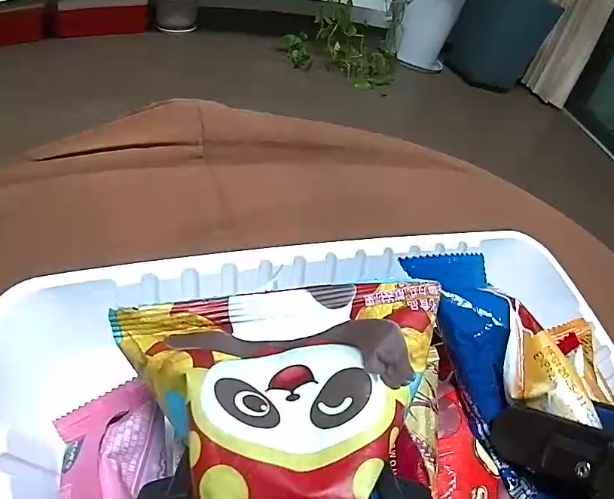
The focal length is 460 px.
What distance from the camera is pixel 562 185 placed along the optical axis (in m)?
1.57

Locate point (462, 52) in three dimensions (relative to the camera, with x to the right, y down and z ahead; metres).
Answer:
(0.710, -0.927, 1.926)

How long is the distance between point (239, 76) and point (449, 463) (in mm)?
1510

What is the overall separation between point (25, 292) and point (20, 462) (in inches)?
2.47

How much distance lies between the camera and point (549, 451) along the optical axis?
0.371 ft

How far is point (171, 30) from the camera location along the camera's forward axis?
164.6 cm

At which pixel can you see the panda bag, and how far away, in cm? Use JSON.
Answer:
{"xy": [289, 447], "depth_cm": 8.5}

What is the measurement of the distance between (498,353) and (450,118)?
1.66 meters

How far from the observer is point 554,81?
82.89 inches

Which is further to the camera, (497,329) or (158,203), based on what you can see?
(158,203)

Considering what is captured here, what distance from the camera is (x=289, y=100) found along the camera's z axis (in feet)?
4.64

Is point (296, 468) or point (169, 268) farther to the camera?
point (169, 268)

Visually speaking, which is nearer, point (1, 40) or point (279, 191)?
point (279, 191)

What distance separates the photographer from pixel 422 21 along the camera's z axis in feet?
5.75

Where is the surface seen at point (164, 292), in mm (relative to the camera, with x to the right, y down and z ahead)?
(-56, 16, 176)

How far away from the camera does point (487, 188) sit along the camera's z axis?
0.36 meters

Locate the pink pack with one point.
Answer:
(105,461)

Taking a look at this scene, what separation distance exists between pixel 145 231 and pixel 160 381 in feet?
0.51

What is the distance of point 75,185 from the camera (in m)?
0.24
